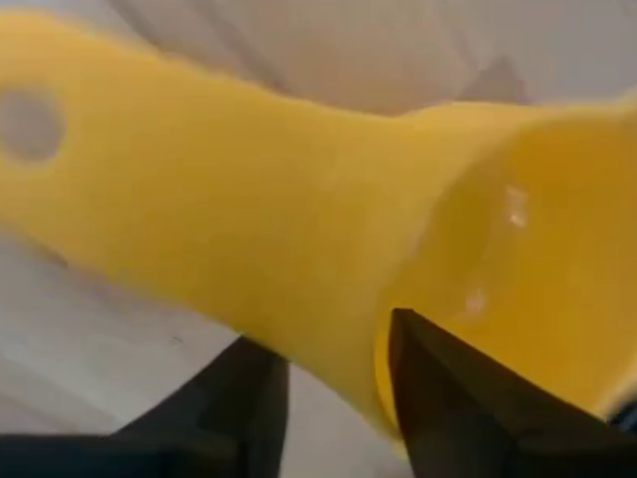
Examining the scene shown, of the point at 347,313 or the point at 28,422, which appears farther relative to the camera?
the point at 28,422

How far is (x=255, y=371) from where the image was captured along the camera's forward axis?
0.07 metres

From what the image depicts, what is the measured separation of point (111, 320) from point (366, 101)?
79 millimetres

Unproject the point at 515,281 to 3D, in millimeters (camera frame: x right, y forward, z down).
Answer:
(51, 137, 11)

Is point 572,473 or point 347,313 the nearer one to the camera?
point 572,473

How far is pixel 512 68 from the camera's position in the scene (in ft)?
0.47

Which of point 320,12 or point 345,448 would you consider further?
point 345,448

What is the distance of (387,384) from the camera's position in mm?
97

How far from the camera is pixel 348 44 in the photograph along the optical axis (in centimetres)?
12.0

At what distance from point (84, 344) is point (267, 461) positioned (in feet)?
0.20

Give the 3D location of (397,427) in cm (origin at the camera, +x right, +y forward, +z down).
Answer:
(1.4, 9.7, 3.5)

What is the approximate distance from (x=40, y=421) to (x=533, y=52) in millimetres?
155

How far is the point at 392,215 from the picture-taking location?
7.9 centimetres

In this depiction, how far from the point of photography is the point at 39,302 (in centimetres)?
10.8

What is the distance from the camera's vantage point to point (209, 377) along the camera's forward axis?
0.07 metres

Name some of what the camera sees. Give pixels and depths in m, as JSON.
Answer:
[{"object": "yellow cup", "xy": [302, 273], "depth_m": 0.079}]

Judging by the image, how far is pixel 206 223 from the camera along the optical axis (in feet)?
0.25
